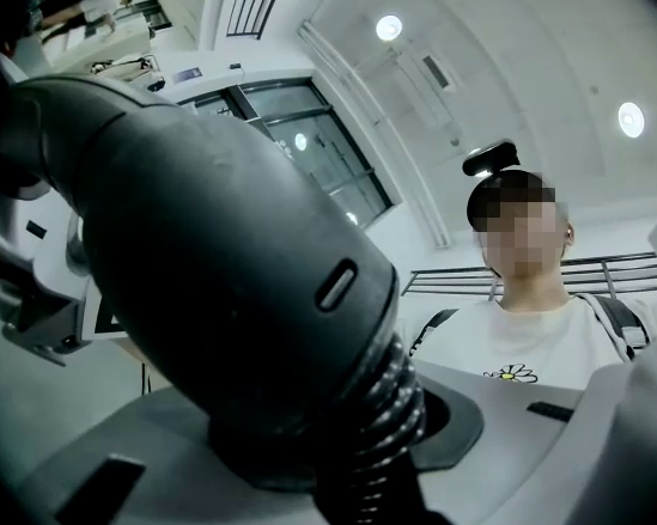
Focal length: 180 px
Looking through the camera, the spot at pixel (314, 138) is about 318 cm away.
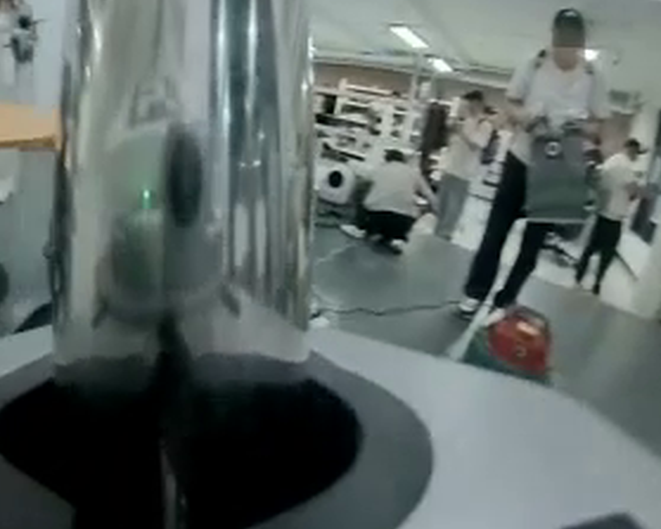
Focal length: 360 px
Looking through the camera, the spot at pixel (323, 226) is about 310 cm away.
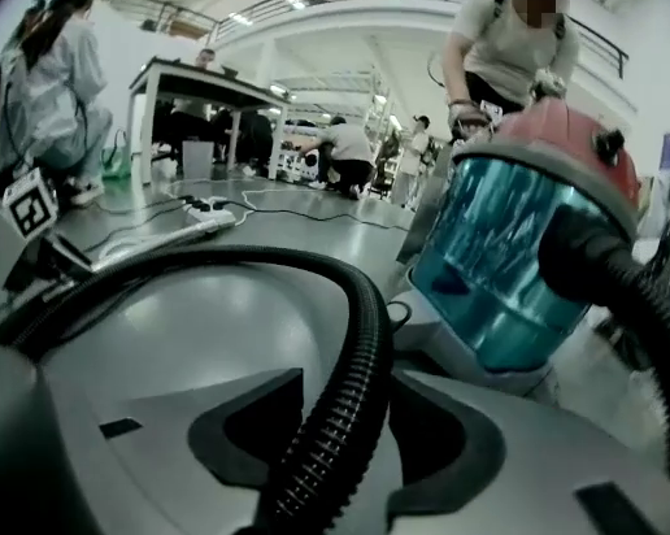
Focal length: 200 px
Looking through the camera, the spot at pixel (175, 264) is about 33 cm away.
